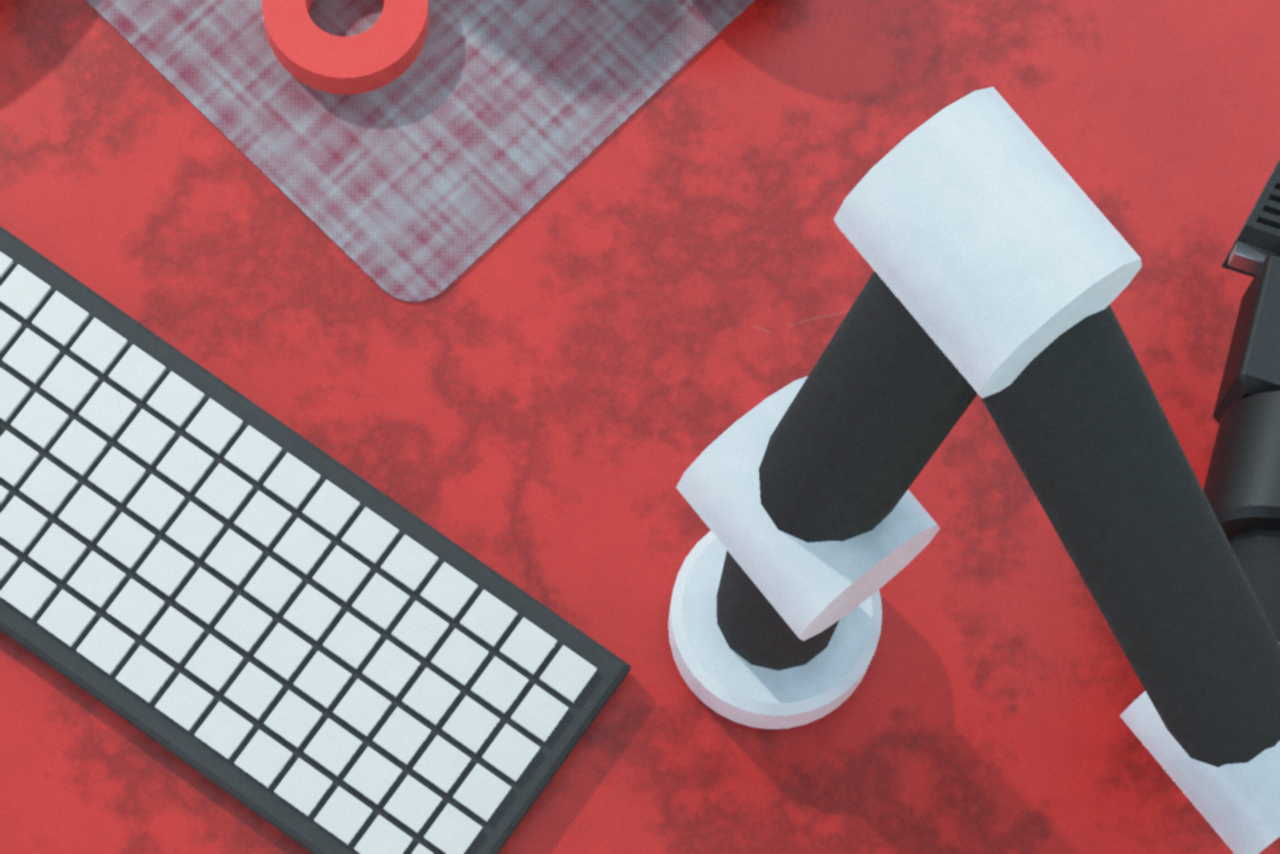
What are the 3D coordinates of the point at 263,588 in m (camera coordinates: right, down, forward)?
(-0.146, 0.063, 1.433)

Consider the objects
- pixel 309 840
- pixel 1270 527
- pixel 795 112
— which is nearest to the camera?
pixel 1270 527

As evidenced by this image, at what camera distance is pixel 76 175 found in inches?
58.82

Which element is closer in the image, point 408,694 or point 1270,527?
point 1270,527

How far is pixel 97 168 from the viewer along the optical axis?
58.86 inches

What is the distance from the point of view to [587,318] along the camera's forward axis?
148.4cm

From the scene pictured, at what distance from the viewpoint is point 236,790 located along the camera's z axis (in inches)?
55.69

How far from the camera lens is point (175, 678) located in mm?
1425

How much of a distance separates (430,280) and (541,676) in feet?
0.56

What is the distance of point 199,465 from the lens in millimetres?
1445

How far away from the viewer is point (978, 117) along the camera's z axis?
1.07 m

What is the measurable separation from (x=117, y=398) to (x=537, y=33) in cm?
23.1

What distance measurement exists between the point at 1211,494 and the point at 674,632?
220 millimetres

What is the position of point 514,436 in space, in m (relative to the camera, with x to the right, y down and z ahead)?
(-0.050, 0.004, 1.470)

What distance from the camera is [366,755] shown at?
1.42 meters

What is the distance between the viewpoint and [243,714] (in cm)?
142.2

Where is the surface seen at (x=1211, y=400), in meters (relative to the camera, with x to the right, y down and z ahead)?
(0.230, -0.011, 1.483)

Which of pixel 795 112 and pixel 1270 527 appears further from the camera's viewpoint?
pixel 795 112

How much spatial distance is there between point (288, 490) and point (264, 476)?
0.01 meters

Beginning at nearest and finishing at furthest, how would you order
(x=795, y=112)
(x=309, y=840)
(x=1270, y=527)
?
(x=1270, y=527) < (x=309, y=840) < (x=795, y=112)

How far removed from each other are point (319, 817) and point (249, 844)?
0.03 meters

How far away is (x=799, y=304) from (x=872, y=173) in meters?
0.42
